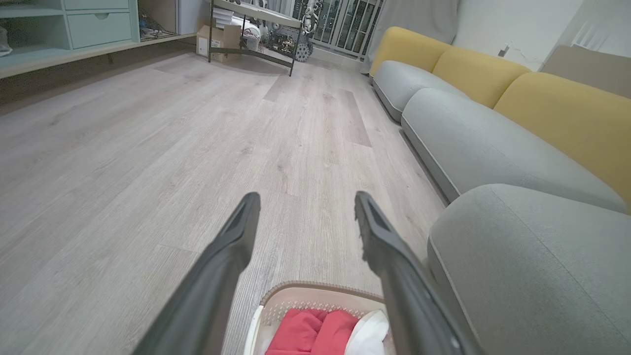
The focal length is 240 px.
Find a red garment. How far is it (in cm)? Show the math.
Pixel: (307, 336)
Edge pixels: (276, 332), (351, 332)
Span in pixels = 351 - 276 = 75 px
Actual span ≈ 14.1 cm
Depth = focal length · actual span / span in pixels = 240 · 14.1 / 75 = 45.1 cm
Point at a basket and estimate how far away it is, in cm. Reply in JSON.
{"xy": [327, 297], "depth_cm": 47.6}
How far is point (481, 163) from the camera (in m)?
0.933
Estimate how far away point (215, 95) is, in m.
1.480
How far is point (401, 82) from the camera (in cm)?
198.9
